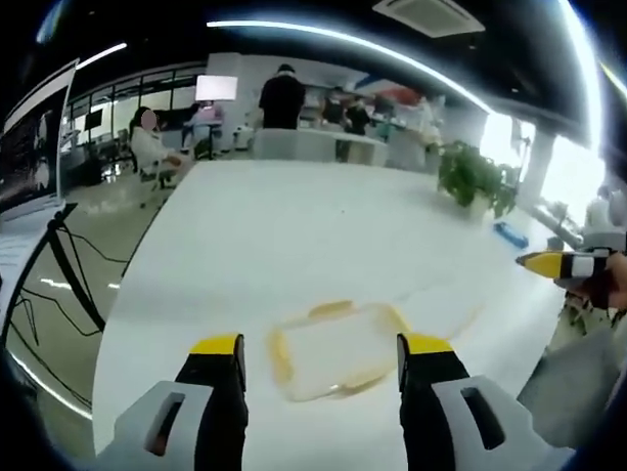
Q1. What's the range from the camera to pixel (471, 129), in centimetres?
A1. Approximately 353.6 centimetres.

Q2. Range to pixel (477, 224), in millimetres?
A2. That's 676 millimetres.

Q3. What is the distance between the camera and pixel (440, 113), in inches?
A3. 49.5 inches, roughly.

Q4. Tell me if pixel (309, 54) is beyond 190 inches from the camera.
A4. No

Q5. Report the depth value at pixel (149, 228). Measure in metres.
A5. Looks like 0.416 metres.

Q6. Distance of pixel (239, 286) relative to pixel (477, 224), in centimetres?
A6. The distance is about 84.5 centimetres.

